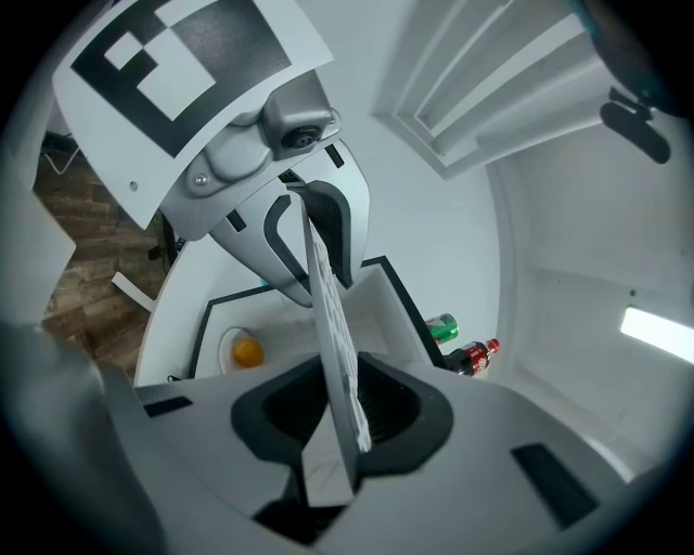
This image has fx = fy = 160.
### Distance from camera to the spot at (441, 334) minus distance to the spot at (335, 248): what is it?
18.9 centimetres

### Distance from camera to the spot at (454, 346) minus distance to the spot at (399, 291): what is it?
88.1 centimetres

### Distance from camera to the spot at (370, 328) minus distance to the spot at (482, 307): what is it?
-70.5 centimetres

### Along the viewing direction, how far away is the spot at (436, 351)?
21.6 centimetres

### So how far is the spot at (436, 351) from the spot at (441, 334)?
12.8 centimetres

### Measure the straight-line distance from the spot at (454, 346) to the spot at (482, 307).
41.3 centimetres

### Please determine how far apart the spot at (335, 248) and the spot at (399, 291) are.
21.2 centimetres

